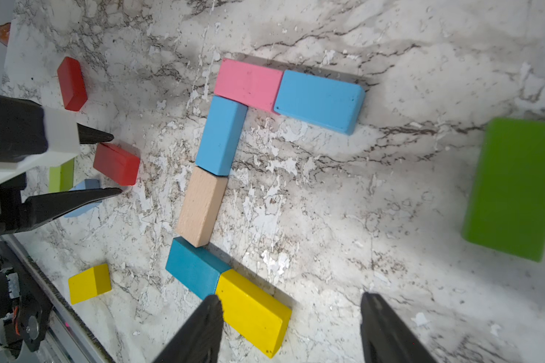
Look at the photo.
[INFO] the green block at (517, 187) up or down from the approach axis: up
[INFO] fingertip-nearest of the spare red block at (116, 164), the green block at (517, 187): green block
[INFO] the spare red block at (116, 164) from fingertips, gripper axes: left: 18.3 cm, then down: 2.5 cm, then forward: 17.5 cm
